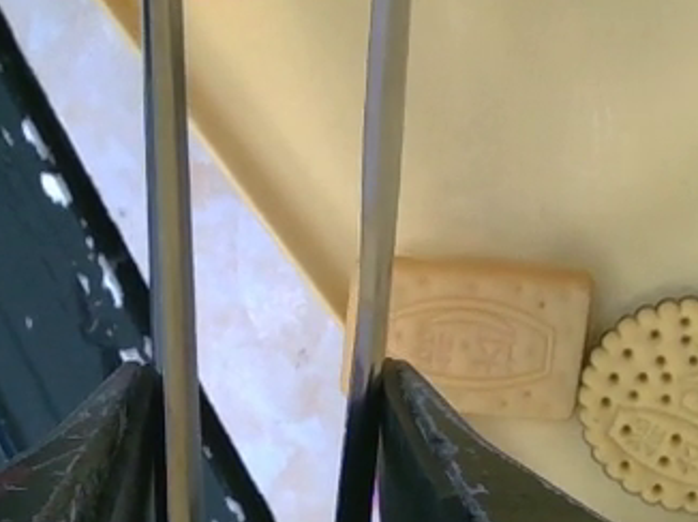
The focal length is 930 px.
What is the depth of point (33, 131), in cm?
27.7
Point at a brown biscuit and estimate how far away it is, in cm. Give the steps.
Pixel: (694, 386)
Endpoints: (695, 298), (695, 512)
Span in pixels = 512 − 298 = 214 px
True span ≈ 4.9 cm
Distance = focal length × true span ÷ span in pixels = 930 × 4.9 ÷ 214 = 21.3 cm
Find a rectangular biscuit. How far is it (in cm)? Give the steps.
Pixel: (487, 315)
Endpoints: (391, 328), (583, 347)
Span in pixels = √((583 − 391)² + (347 − 328)²) = 193 px
True span ≈ 4.4 cm
Distance = focal length × true span ÷ span in pixels = 930 × 4.4 ÷ 193 = 21.2 cm
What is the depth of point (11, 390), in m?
0.29
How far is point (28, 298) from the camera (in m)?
0.28
